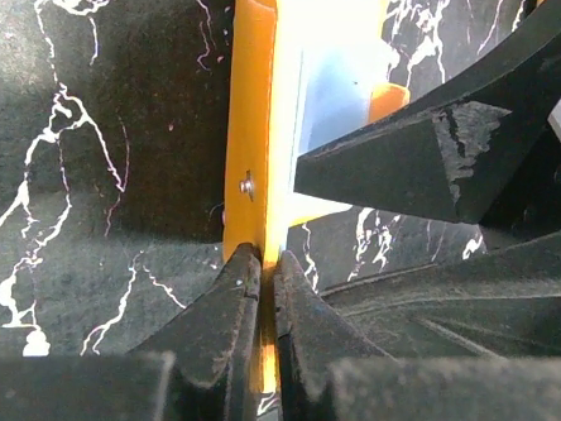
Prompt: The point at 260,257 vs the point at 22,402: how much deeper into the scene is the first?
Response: Roughly 10.2 cm.

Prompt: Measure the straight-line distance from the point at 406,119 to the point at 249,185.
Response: Roughly 6.1 cm.

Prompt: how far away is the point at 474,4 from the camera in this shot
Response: Roughly 28.2 cm.

